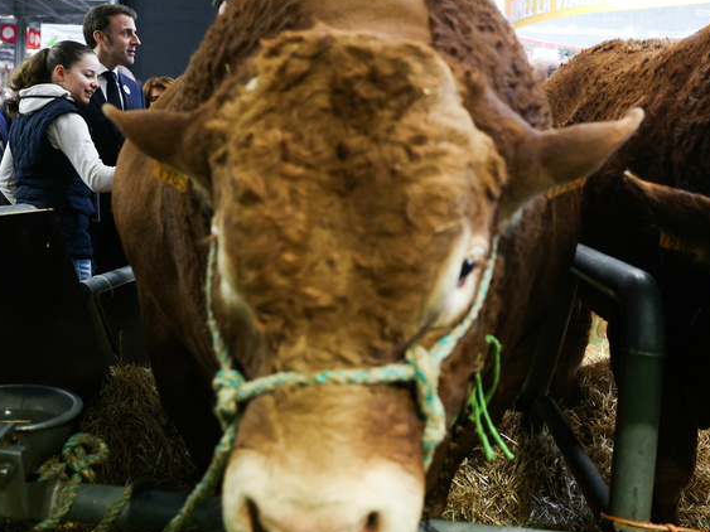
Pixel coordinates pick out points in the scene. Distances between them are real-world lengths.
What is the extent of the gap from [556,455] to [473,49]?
2.17 metres

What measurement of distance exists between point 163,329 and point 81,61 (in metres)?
1.68

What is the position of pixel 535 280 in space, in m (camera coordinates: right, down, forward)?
(0.54, 0.04, 2.16)

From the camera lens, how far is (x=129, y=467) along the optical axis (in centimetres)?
274

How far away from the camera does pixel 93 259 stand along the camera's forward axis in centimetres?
402

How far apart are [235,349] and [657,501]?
1.91m

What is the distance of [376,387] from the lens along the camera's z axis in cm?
126

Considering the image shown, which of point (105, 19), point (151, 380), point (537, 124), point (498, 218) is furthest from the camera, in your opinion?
point (105, 19)

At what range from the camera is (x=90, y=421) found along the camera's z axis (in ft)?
9.66

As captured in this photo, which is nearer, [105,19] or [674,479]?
[674,479]

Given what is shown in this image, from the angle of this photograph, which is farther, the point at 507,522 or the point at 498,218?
the point at 507,522

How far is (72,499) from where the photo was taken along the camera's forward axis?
5.87ft

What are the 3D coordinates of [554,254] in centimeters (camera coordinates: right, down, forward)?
(62, -4, 228)

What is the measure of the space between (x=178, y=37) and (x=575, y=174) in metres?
5.53

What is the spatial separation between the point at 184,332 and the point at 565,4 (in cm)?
1049

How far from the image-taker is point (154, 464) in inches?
110

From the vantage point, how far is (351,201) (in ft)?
4.07

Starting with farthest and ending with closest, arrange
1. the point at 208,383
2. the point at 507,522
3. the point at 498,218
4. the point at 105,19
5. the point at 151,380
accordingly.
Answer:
the point at 105,19 > the point at 151,380 > the point at 507,522 > the point at 208,383 > the point at 498,218

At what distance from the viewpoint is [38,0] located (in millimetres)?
29187

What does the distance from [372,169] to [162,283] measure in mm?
1275

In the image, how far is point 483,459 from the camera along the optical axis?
10.2 ft

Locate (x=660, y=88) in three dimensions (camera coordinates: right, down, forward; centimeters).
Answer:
(115, -67, 275)

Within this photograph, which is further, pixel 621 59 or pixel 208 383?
pixel 621 59
